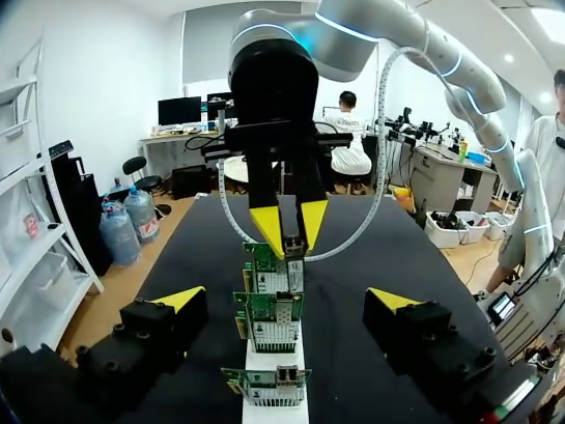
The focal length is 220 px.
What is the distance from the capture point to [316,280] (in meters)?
0.398

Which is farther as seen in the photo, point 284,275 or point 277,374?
point 284,275

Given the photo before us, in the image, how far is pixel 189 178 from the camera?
2.514 meters

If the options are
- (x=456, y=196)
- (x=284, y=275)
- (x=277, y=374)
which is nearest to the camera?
(x=277, y=374)

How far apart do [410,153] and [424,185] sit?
39.2 centimetres

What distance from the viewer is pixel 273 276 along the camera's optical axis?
0.276 meters

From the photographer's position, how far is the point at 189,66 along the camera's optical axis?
239.2 cm

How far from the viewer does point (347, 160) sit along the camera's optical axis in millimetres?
1985

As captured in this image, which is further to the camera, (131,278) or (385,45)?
(385,45)

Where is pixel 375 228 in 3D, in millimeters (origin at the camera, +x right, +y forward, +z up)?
(250, 548, -45)

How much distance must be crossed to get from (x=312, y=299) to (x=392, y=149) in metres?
2.450

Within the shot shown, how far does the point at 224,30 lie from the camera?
83.60 inches

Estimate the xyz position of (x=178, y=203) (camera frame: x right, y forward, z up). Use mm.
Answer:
(-1180, 2289, 93)

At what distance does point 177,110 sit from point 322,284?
286.2cm

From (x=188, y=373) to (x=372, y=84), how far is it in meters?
3.256

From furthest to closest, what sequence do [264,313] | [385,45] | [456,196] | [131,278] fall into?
[385,45] → [456,196] → [131,278] → [264,313]

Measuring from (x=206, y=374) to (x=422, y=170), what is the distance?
215.6 cm

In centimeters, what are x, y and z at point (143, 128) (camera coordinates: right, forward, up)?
(-172.9, 216.8, 104.0)

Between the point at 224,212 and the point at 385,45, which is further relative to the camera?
the point at 385,45

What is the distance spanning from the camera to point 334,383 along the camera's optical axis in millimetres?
221

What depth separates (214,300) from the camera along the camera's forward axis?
34.9 cm

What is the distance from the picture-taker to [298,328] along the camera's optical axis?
218 millimetres

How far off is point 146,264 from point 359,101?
3.049 metres
